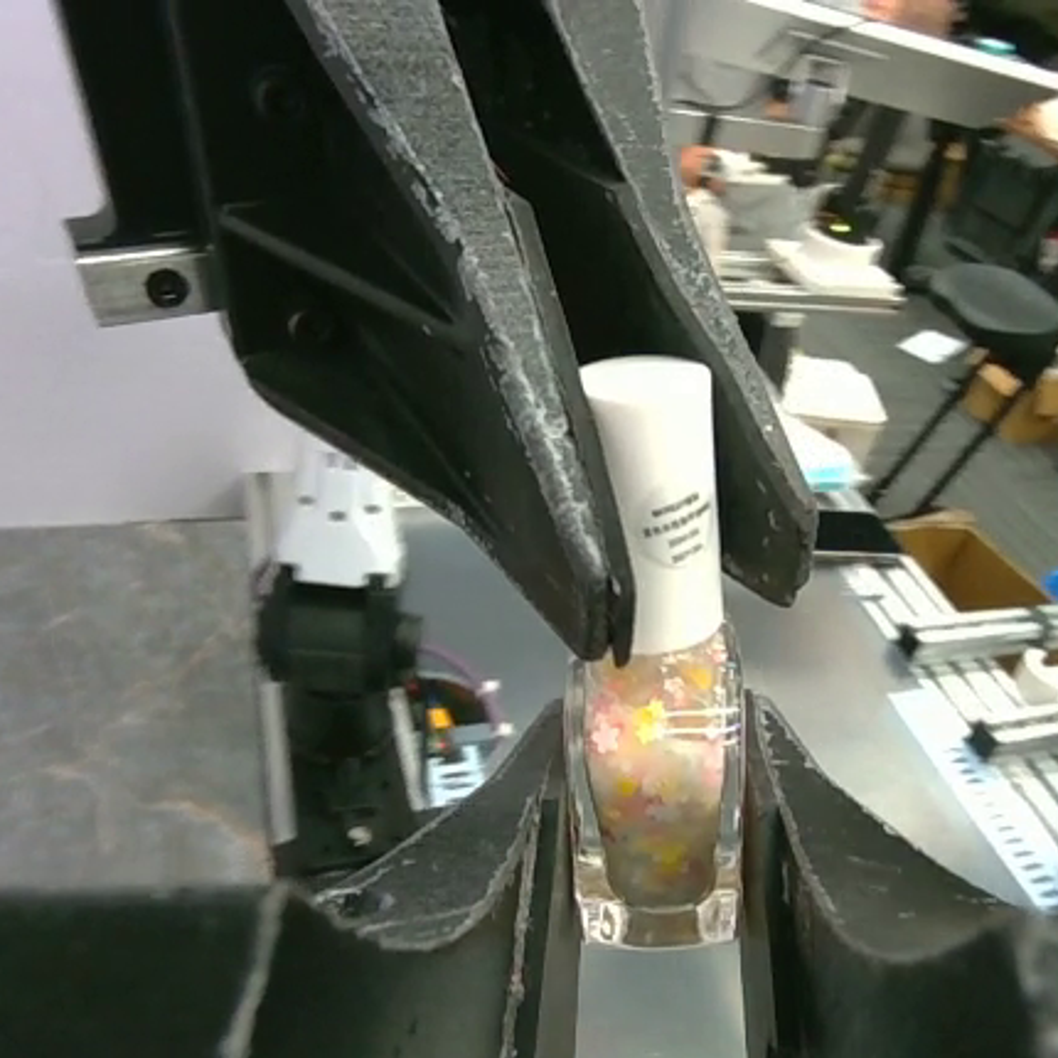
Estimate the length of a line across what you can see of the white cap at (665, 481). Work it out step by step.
Real span ≈ 3.3 cm
Opposite edges: (642, 358), (696, 643)
Span in pixels = √((696 - 642)² + (643 - 358)²) = 290 px
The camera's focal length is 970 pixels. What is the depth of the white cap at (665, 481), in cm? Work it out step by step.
Distance from the camera = focal length · real span / span in pixels = 970 · 3.3 / 290 = 11.0 cm
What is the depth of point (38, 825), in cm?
53.6
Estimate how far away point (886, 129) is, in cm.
134.7
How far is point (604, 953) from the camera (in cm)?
55.5
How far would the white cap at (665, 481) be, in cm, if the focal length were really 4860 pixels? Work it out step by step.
Distance from the camera = focal length · real span / span in pixels = 4860 · 3.3 / 290 = 55.3 cm
